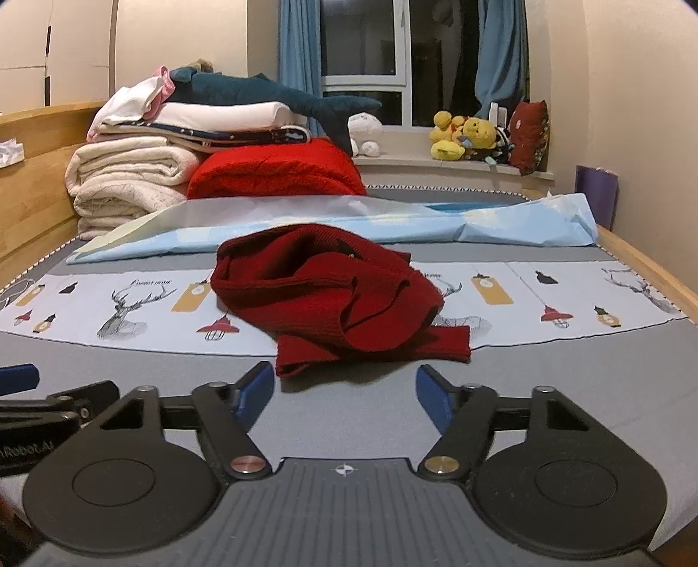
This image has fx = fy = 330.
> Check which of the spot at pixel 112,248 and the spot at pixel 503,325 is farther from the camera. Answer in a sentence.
The spot at pixel 112,248 is farther.
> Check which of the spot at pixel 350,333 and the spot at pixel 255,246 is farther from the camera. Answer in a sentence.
The spot at pixel 255,246 is farther.
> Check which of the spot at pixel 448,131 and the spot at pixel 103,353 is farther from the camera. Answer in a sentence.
The spot at pixel 448,131 is farther.
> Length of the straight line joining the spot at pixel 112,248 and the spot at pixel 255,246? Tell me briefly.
Around 61.8 cm.
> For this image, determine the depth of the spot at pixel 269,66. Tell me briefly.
Depth: 158.1 cm.
